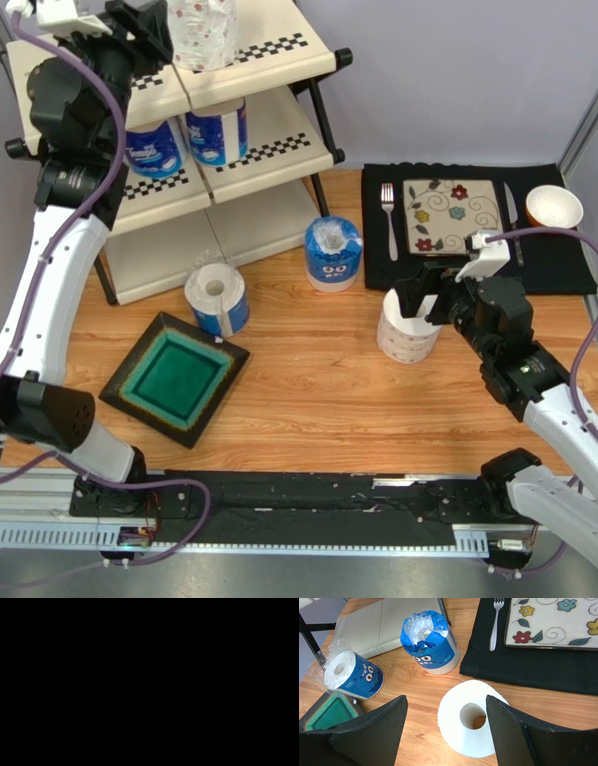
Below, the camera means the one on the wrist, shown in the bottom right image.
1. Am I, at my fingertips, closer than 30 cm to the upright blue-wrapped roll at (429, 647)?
Yes
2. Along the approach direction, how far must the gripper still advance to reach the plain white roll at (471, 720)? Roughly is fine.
4 cm
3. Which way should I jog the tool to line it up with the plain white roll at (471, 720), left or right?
Right
